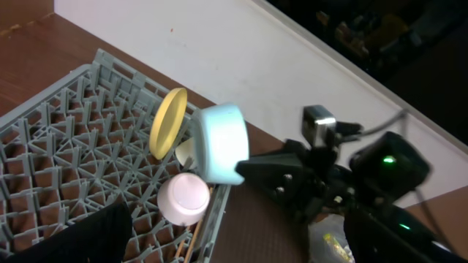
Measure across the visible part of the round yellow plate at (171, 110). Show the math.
Real size ≈ 16.7 cm
Edges: (154, 156), (180, 88)
Size in pixels = √((180 − 154)² + (156 − 88)²) = 73 px
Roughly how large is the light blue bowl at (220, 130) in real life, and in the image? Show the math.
Real size ≈ 10.0 cm
Edges: (217, 105), (225, 183)
Size in pixels = √((225 − 217)² + (183 − 105)²) = 78 px
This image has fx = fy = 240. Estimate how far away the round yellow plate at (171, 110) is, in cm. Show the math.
Depth = focal length × real size / size in pixels = 240 × 16.7 / 73 = 54.9 cm
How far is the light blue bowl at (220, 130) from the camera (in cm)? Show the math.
Depth = focal length × real size / size in pixels = 240 × 10.0 / 78 = 30.8 cm
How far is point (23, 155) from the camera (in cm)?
46.8
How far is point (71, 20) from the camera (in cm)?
76.3
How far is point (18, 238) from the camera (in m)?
0.41
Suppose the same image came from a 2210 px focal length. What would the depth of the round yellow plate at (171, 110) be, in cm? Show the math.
Depth = focal length × real size / size in pixels = 2210 × 16.7 / 73 = 505.6 cm
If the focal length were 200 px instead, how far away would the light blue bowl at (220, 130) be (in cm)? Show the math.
Depth = focal length × real size / size in pixels = 200 × 10.0 / 78 = 25.6 cm
